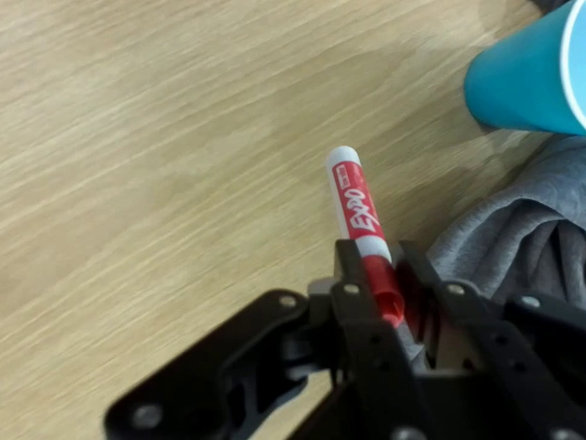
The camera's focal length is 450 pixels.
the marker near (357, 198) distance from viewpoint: 0.192 meters
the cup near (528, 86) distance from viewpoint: 0.257 meters
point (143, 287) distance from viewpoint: 0.315 meters
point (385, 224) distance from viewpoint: 0.346 meters
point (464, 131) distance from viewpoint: 0.349 meters
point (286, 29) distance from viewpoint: 0.312 meters
